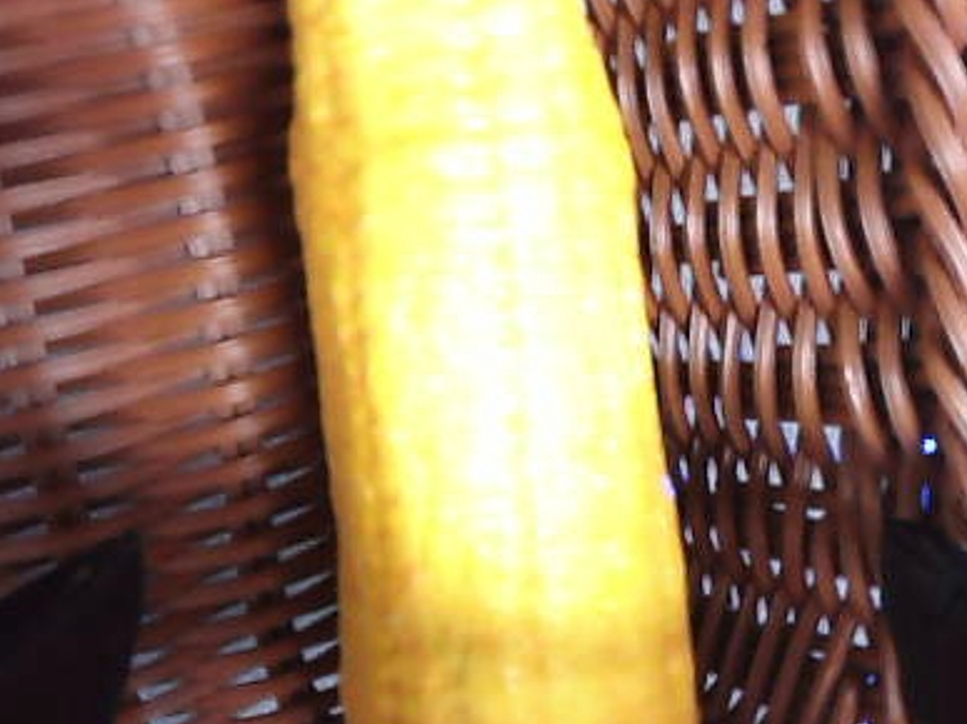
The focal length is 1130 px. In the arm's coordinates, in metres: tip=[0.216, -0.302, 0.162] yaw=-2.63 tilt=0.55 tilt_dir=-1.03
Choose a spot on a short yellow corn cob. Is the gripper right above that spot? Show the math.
Short yellow corn cob: pixel (515, 640)
Spot straight below the gripper: (515, 565)
Offset right in the picture: about 0.000 m
Offset up in the picture: about -0.008 m
Picture right, in the arm's axes = (cos(yaw), sin(yaw)) = (cos(-2.63), sin(-2.63)) = (-0.872, -0.490)
Picture up, in the arm's axes = (-sin(yaw), cos(yaw)) = (0.490, -0.872)
Move = offset right * picture right + offset up * picture up = 0.000 * (-0.872, -0.490) + (-0.008) * (0.490, -0.872) = (-0.004, 0.007) m
New position = tip + move = (0.216, -0.302) + (-0.004, 0.007) = (0.212, -0.295) m
Distance to move = sqrt((-0.004)^2 + 0.007^2) = 0.008 m
Lined up (within 0.02 m)? 0.008 < 0.02, so yes
